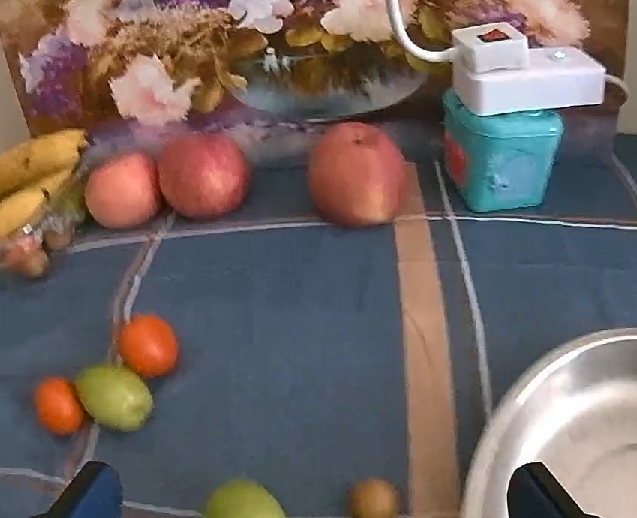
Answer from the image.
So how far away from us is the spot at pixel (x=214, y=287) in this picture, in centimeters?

32.2 centimeters.

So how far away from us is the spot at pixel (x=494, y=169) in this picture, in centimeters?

32.7 centimeters.

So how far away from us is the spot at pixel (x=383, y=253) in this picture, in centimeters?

32.8 centimeters.

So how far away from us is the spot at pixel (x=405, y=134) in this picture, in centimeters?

40.8 centimeters.

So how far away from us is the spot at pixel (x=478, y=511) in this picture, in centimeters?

16.9 centimeters.

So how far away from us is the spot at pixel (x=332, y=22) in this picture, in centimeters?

35.2 centimeters.

